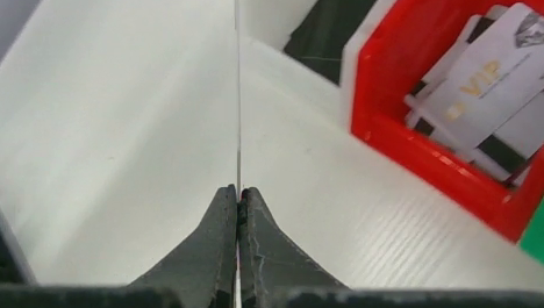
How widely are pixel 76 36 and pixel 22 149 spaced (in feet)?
0.493

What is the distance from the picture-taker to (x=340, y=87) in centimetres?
34.1

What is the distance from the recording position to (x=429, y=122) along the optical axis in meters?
0.328

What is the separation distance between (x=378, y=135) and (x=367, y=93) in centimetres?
2.9

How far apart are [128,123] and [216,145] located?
12.0 centimetres

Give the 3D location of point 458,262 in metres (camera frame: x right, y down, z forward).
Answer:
(0.113, 0.066, 0.314)

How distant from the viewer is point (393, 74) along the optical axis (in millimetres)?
318

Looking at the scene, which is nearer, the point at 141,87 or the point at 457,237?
the point at 457,237

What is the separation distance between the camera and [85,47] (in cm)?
57.7

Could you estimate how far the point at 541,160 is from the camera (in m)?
0.238

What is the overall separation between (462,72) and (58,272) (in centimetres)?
41.3

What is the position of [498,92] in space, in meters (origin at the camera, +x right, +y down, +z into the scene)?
(0.136, -0.037, 0.310)

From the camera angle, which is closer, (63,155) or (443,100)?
(443,100)

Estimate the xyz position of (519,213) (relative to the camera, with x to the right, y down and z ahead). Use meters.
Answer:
(0.125, 0.030, 0.262)

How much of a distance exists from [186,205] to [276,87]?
5.00 inches

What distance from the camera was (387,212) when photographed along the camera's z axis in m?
0.344

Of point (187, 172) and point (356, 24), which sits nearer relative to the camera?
point (356, 24)

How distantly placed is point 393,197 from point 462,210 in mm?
44

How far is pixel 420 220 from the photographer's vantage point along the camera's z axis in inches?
13.06

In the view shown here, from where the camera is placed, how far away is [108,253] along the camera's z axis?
467 mm

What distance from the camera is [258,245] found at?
97mm

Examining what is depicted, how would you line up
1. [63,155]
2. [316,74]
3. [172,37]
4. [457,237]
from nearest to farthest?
[457,237] → [316,74] → [172,37] → [63,155]

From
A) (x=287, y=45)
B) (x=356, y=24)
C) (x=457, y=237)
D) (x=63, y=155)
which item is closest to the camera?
(x=457, y=237)
